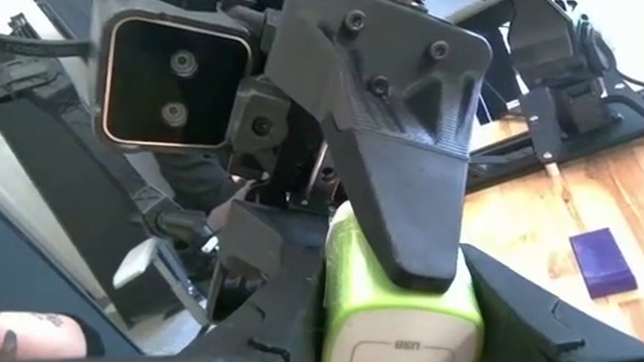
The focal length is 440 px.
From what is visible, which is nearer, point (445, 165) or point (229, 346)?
point (229, 346)

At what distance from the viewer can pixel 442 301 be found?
0.079 m

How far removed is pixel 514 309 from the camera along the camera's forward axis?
0.228ft

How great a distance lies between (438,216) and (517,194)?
1.367 ft

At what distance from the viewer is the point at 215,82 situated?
14.3 centimetres

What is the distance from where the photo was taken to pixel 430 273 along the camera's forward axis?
3.11 inches

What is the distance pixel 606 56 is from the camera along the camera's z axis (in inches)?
17.94

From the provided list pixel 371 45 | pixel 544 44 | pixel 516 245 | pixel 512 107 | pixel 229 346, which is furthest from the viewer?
pixel 512 107

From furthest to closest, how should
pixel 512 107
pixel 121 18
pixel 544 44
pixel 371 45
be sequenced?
pixel 512 107 > pixel 544 44 > pixel 121 18 > pixel 371 45

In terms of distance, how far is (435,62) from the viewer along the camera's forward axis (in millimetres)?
109

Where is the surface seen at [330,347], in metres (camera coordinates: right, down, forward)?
(0.002, 0.031, 0.082)

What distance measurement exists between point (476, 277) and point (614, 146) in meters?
0.455

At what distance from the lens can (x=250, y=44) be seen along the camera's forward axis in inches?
5.49

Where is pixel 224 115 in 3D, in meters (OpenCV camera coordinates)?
(-0.032, -0.022, 0.150)

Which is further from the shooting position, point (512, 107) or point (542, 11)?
point (512, 107)

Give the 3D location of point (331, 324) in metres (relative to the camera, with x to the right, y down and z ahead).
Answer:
(0.002, 0.027, 0.082)

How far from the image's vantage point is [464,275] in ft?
0.286

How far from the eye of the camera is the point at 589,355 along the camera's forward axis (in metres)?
0.055

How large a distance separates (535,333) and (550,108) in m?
0.504

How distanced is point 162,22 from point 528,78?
0.459m

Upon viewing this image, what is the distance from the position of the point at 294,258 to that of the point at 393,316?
0.028 metres

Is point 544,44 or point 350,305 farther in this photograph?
point 544,44

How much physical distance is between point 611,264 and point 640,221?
0.183 ft
